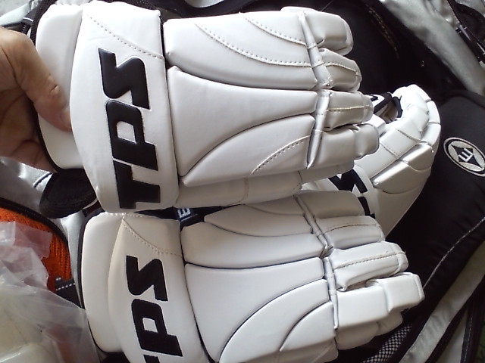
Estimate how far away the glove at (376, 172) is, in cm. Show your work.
Endpoints: (417, 85), (339, 190)
True size ≈ 18.7 cm
Size in pixels = sqrt((417 - 339)^2 + (190 - 85)^2) = 131 px
Focal length ≈ 410 px
Distance = focal length * true size / size in pixels = 410 * 18.7 / 131 = 58.5 cm
